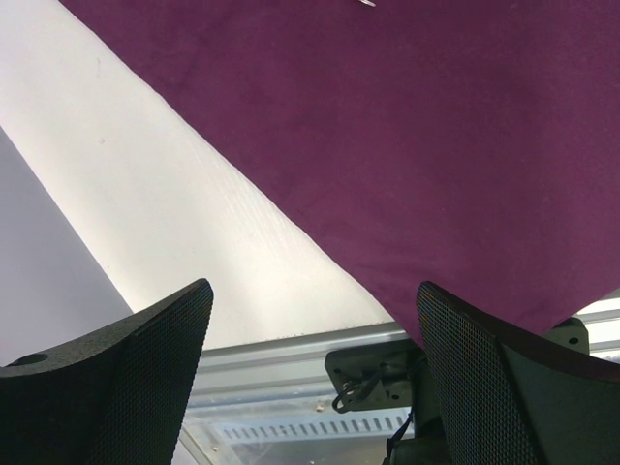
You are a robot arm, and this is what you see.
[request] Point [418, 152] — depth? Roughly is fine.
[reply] 23 centimetres.
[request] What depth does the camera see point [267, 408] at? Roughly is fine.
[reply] 38 centimetres.
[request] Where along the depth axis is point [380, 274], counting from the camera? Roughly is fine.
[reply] 27 centimetres.
